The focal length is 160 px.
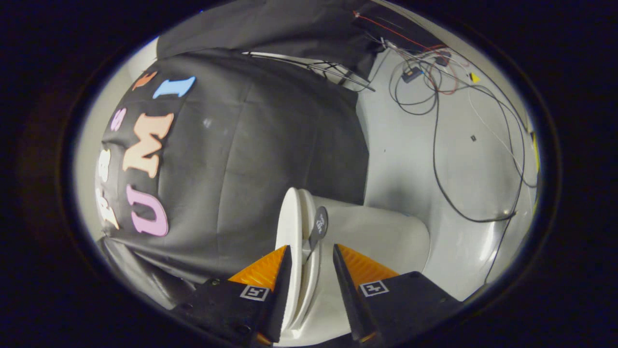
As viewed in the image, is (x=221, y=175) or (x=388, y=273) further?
(x=221, y=175)

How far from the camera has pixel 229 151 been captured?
515 millimetres

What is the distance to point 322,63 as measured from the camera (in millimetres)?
698

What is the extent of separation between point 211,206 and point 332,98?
2.526 feet

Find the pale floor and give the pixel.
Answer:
(411,159)

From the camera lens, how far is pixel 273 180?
0.551 m

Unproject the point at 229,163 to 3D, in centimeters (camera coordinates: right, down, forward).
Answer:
(-31.1, -6.0, 51.5)

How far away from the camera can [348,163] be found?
62.3 centimetres

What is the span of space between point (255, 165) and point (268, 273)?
509mm

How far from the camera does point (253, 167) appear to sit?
1.755 feet

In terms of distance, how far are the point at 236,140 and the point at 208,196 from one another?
0.882 feet

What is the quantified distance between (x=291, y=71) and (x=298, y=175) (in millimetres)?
614

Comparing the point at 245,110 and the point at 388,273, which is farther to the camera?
the point at 245,110

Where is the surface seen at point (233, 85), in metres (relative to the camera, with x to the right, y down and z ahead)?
(-0.359, -0.470, 0.506)

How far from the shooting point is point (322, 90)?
25.83 inches

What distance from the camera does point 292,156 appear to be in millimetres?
569

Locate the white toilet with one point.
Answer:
(381, 237)

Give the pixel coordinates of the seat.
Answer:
(306, 208)

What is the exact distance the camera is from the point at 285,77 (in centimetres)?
58.5

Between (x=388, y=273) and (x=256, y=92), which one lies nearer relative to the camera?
(x=388, y=273)
